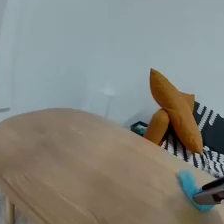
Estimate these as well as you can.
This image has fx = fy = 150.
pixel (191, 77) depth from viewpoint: 128.5 centimetres
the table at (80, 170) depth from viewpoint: 32.5 centimetres
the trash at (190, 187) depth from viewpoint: 34.8 centimetres
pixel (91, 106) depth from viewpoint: 172.5 centimetres
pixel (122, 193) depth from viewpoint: 29.1 centimetres
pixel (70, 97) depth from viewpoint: 146.2 centimetres
